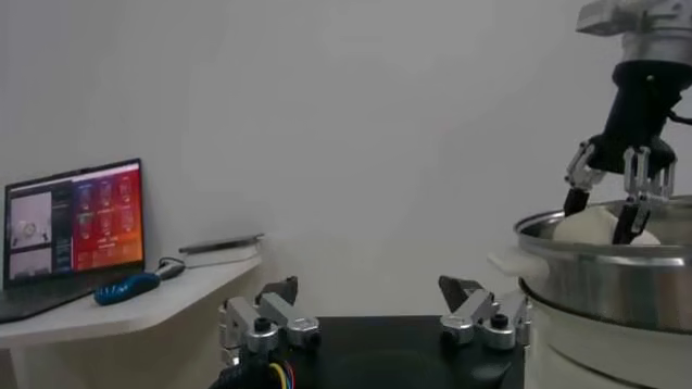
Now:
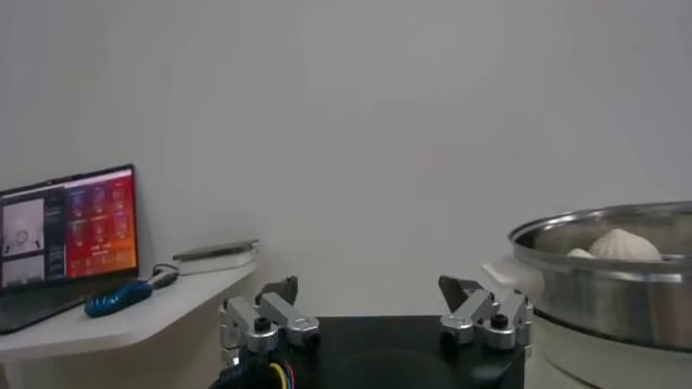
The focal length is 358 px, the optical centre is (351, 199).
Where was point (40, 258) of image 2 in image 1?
[48, 250]
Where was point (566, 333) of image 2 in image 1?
[570, 319]
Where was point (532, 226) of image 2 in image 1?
[537, 219]
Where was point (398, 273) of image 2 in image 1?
[402, 267]
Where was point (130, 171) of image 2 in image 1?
[138, 165]
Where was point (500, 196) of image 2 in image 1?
[503, 191]
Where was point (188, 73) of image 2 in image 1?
[196, 69]
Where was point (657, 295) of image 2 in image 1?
[661, 278]
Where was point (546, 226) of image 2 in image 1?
[550, 220]
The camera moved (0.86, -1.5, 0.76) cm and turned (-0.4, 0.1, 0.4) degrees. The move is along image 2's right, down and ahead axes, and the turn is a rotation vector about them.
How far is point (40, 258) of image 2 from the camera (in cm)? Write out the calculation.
In image 1: (48, 250)
Lens distortion: small
Corrected for the turn = (48, 250) rotated by (0.4, -0.1, -0.4) degrees = (48, 250)
Shift in x = 48 - 40 = 8 px, too small to triangulate
Estimated depth ~ 74.8 cm
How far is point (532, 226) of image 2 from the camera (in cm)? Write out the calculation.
In image 1: (537, 219)
Lens distortion: small
Corrected for the turn = (537, 219) rotated by (0.4, -0.1, -0.4) degrees = (536, 215)
Shift in y = 215 - 226 = -11 px
Pixels from centre = 215 - 199 = 16 px
Depth = (focal length * move down - pixels from centre * move ahead) / shift = (358 * (-1.5) - 16 * 0.76) / (-11) = (-537 - 12.16) / (-11) = -549.16 / (-11) = 49.9 cm
